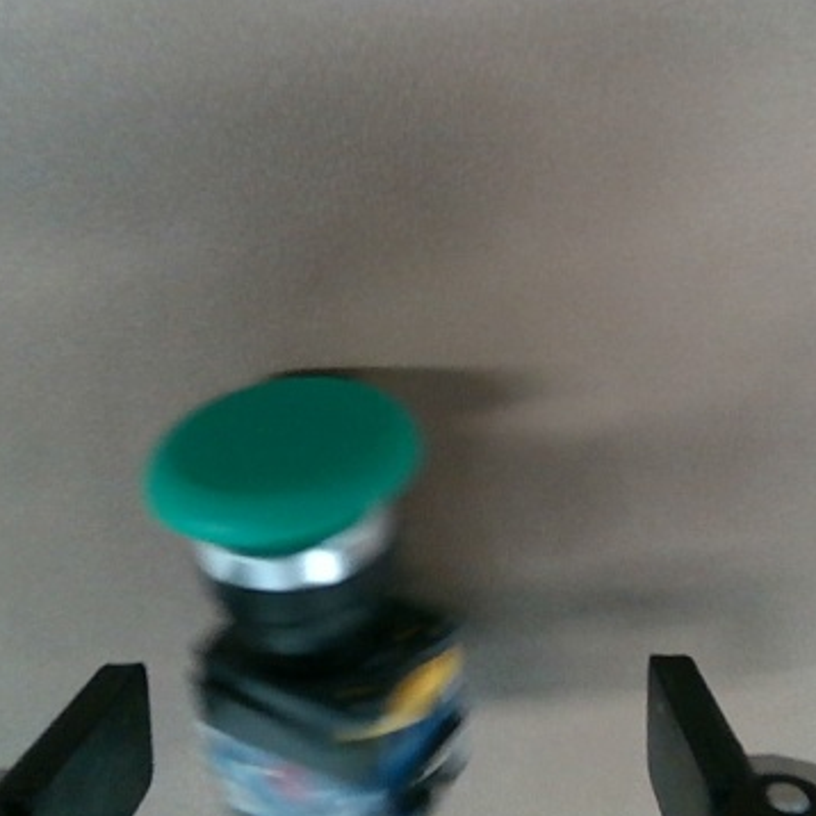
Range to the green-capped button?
12 centimetres
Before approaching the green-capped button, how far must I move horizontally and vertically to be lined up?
2 centimetres left; 5 centimetres up
